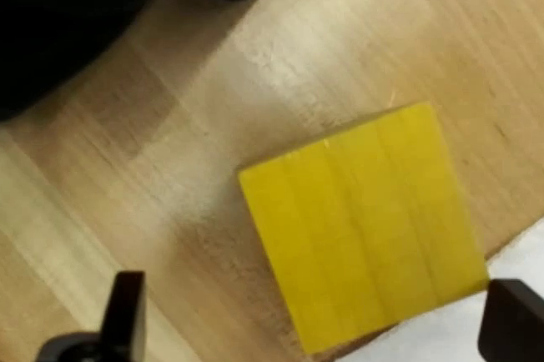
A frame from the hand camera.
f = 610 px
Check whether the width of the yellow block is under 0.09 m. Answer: yes
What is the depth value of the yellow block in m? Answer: 0.153 m, roughly.
